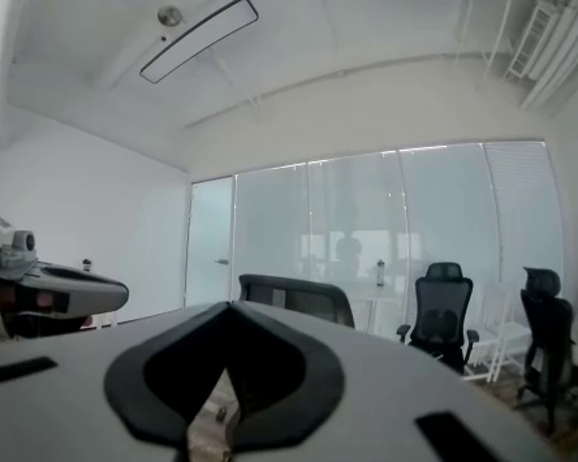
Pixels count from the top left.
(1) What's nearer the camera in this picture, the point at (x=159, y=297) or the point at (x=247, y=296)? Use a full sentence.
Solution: Of the point at (x=159, y=297) and the point at (x=247, y=296), the one in front from the camera's view is the point at (x=247, y=296).
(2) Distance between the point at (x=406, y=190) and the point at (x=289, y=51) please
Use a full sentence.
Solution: The estimated distance from the point at (x=289, y=51) to the point at (x=406, y=190) is 2.08 m.
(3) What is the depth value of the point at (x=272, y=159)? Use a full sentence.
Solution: Measured from the camera, the point at (x=272, y=159) is 2.70 m away.
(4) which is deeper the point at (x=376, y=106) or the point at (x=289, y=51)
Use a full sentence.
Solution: Comparing the point at (x=289, y=51) and the point at (x=376, y=106), the more distant object is the point at (x=376, y=106).
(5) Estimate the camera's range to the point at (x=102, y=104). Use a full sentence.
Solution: The camera is separated from the point at (x=102, y=104) by 1.60 m.
